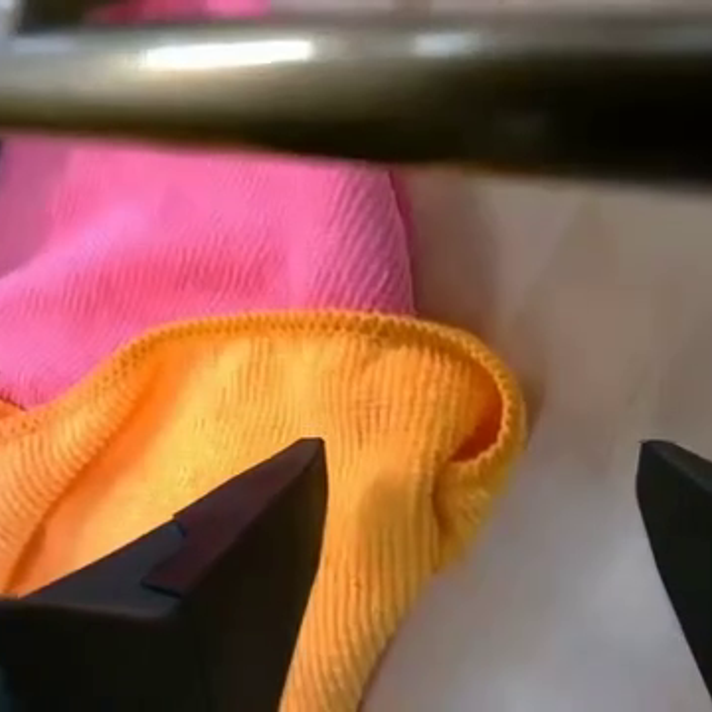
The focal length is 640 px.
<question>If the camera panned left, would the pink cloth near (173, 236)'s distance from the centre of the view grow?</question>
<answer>No.</answer>
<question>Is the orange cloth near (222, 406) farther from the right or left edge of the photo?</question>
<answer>Right.</answer>
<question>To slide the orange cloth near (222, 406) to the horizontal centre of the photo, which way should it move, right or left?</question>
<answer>Right.</answer>
